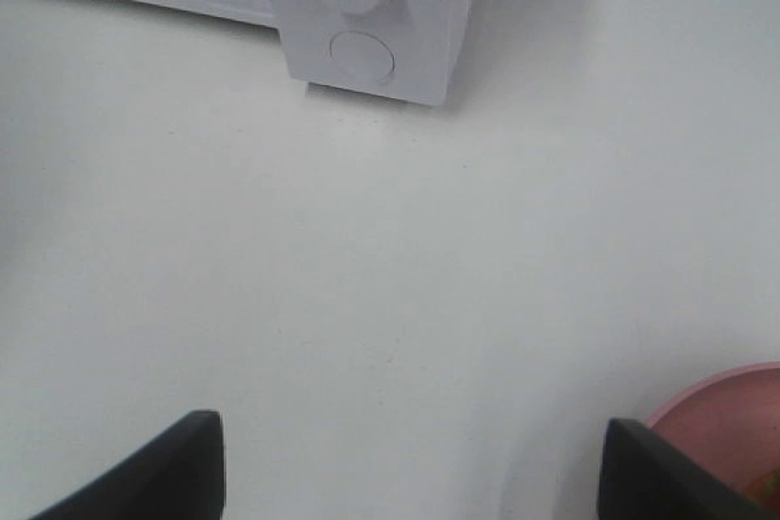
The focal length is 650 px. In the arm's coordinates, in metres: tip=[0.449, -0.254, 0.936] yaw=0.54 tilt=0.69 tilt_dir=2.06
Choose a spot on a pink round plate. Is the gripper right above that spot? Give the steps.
Pink round plate: pixel (751, 418)
Going straight down, the gripper lands at: (390, 491)
Gap right in the image ~ 0.167 m
Gap up in the image ~ 0.033 m
Image right, in the arm's axes = (cos(yaw), sin(yaw)) = (cos(0.54), sin(0.54)) = (0.858, 0.514)
Image up, in the arm's axes = (-sin(yaw), cos(yaw)) = (-0.514, 0.858)
Move = gap right * image right + gap up * image up = 0.167 * (0.858, 0.514) + 0.033 * (-0.514, 0.858) = (0.126, 0.114) m
Goal = tip + move = (0.449, -0.254) + (0.126, 0.114) = (0.575, -0.140) m
Distance to move = sqrt(0.126**2 + 0.114**2) = 0.170 m
Lined up (within 0.02 m)? 0.170 >= 0.02, so no
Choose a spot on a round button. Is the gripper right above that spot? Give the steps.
Round button: pixel (361, 55)
Going straight down, the gripper lands at: (390, 491)
Gap right in the image ~ -0.019 m
Gap up in the image ~ 0.221 m
Image right, in the arm's axes = (cos(yaw), sin(yaw)) = (cos(0.54), sin(0.54)) = (0.858, 0.514)
Image up, in the arm's axes = (-sin(yaw), cos(yaw)) = (-0.514, 0.858)
Move = gap right * image right + gap up * image up = -0.019 * (0.858, 0.514) + 0.221 * (-0.514, 0.858) = (-0.130, 0.180) m
Goal = tip + move = (0.449, -0.254) + (-0.130, 0.180) = (0.319, -0.074) m
Distance to move = sqrt((-0.130)**2 + 0.180**2) = 0.222 m
Lined up (within 0.02 m)? 0.222 >= 0.02, so no
